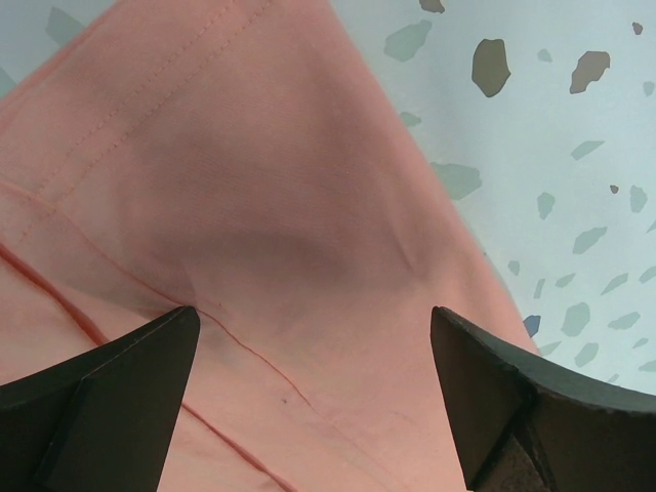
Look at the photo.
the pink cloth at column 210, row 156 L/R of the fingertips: left
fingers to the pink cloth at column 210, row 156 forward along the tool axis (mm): 34
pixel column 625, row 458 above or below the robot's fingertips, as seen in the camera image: below
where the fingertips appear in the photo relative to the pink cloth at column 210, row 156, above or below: below
